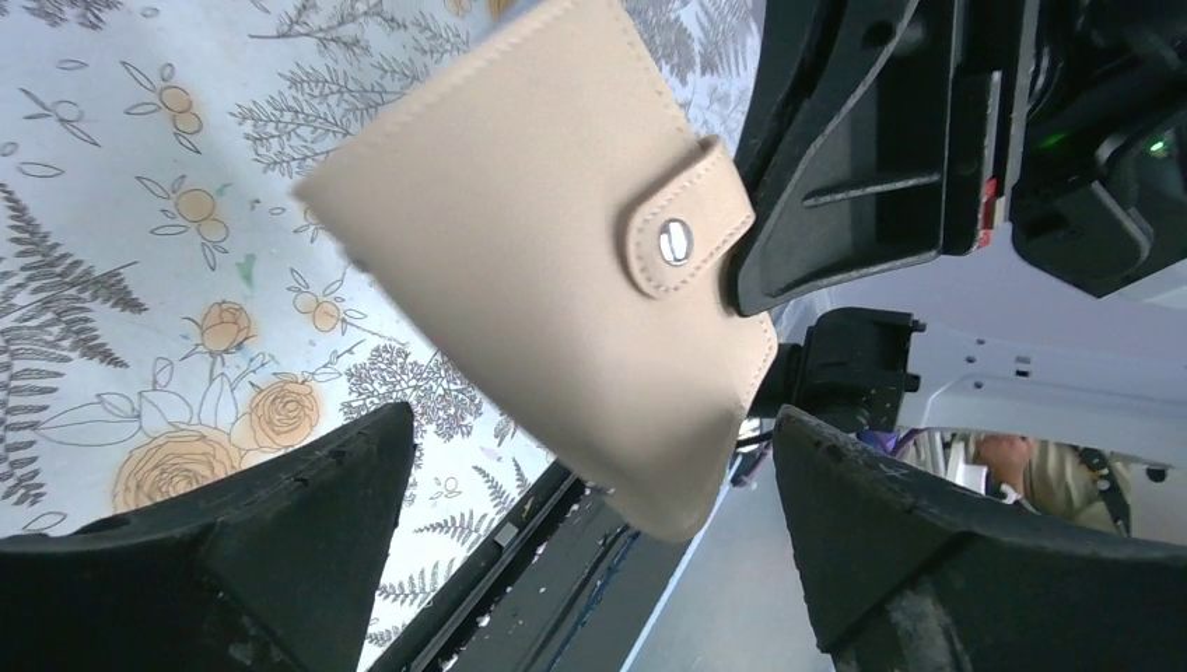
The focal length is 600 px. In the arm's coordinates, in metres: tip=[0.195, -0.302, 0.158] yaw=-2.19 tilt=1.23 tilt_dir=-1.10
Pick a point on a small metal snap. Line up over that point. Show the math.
Small metal snap: pixel (673, 231)
Spot straight below the gripper: (587, 418)
Error right in the image ~ -0.010 m, after correcting for the viewing angle (in raw pixels, the point is right of the landing spot)
Error up in the image ~ 0.040 m
Image right, in the arm's axes = (cos(yaw), sin(yaw)) = (cos(-2.19), sin(-2.19)) = (-0.580, -0.814)
Image up, in the arm's axes = (-sin(yaw), cos(yaw)) = (0.814, -0.580)
Move = error right * image right + error up * image up = -0.010 * (-0.580, -0.814) + 0.040 * (0.814, -0.580) = (0.038, -0.015) m
New position = tip + move = (0.195, -0.302) + (0.038, -0.015) = (0.233, -0.317) m
Distance to move = sqrt(0.038**2 + (-0.015)**2) = 0.041 m
Lined up before the move (within 0.02 m)? 0.041 >= 0.02, so no
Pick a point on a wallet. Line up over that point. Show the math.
Wallet: pixel (529, 199)
Spot straight below the gripper: (587, 418)
Error right in the image ~ -0.039 m
Error up in the image ~ 0.041 m
Image right, in the arm's axes = (cos(yaw), sin(yaw)) = (cos(-2.19), sin(-2.19)) = (-0.580, -0.814)
Image up, in the arm's axes = (-sin(yaw), cos(yaw)) = (0.814, -0.580)
Move = error right * image right + error up * image up = -0.039 * (-0.580, -0.814) + 0.041 * (0.814, -0.580) = (0.056, 0.008) m
New position = tip + move = (0.195, -0.302) + (0.056, 0.008) = (0.251, -0.294) m
Distance to move = sqrt(0.056**2 + 0.008**2) = 0.057 m
Lined up before the move (within 0.02 m)? 0.057 >= 0.02, so no
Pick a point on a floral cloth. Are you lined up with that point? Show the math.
Floral cloth: pixel (203, 342)
Spot straight below the gripper: (587, 418)
Error right in the image ~ -0.037 m
Error up in the image ~ 0.025 m
Image right, in the arm's axes = (cos(yaw), sin(yaw)) = (cos(-2.19), sin(-2.19)) = (-0.580, -0.814)
Image up, in the arm's axes = (-sin(yaw), cos(yaw)) = (0.814, -0.580)
Move = error right * image right + error up * image up = -0.037 * (-0.580, -0.814) + 0.025 * (0.814, -0.580) = (0.042, 0.016) m
New position = tip + move = (0.195, -0.302) + (0.042, 0.016) = (0.237, -0.286) m
Distance to move = sqrt(0.042**2 + 0.016**2) = 0.045 m
Lined up (within 0.02 m)? 0.045 >= 0.02, so no
